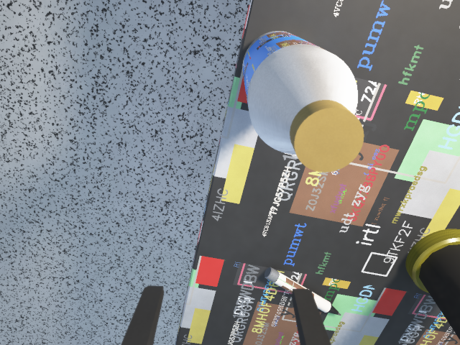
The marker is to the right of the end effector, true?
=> Yep
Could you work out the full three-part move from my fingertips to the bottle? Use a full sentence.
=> In the tool frame, the bottle is offset from the fingertips by 0.033 m to the right, 0.059 m up and 0.078 m forward.
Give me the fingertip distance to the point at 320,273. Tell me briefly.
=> Distance from the fingertips to the point at 320,273: 0.345 m.
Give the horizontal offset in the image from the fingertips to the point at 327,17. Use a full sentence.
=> Taken left-right from the claw, the point at 327,17 is located 0.086 m to the right.
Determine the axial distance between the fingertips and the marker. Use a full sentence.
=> The fingertips would come level with the marker after a forward move of 0.230 m.
